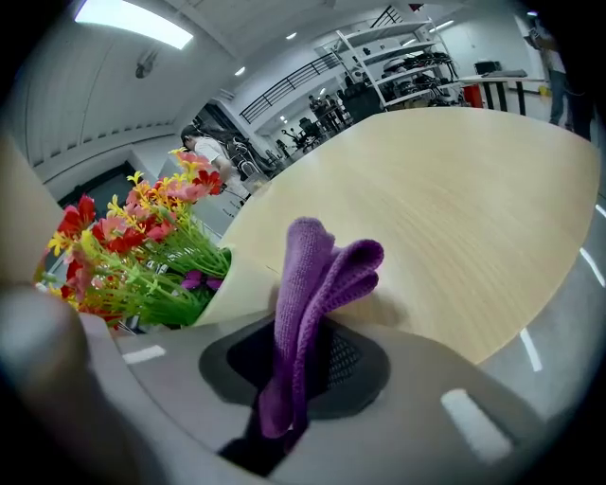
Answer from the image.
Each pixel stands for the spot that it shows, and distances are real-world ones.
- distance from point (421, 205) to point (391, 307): 13 centimeters.
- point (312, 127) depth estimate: 453 centimeters.
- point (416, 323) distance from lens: 8 centimeters.
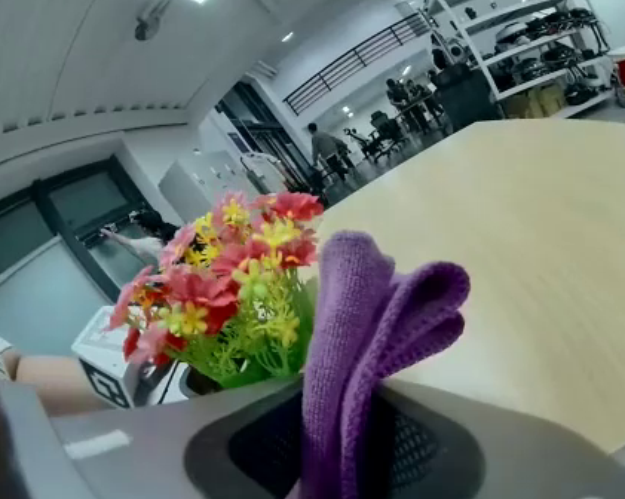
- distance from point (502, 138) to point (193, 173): 238 centimeters.
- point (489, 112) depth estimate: 154 centimeters.
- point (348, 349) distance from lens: 8 centimeters.
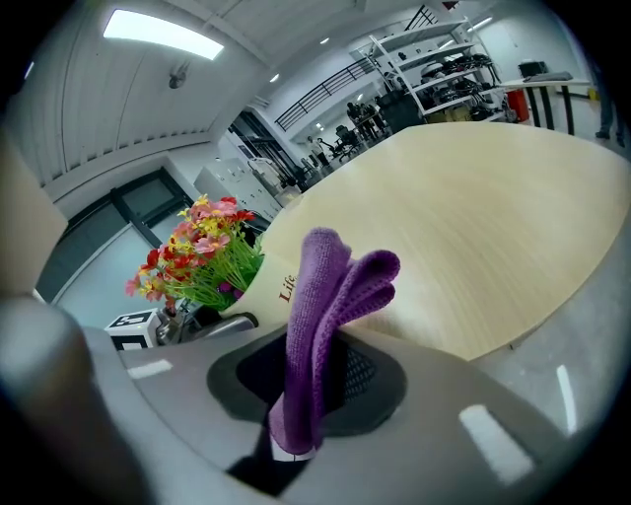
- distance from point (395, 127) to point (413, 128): 151 centimeters.
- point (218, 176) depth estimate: 180 centimeters.
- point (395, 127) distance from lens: 153 centimeters.
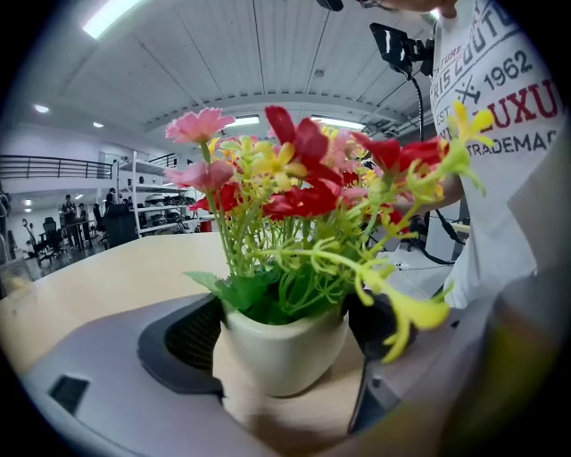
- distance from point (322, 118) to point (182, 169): 397 centimeters.
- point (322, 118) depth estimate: 211 centimeters.
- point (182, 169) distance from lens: 325 centimeters.
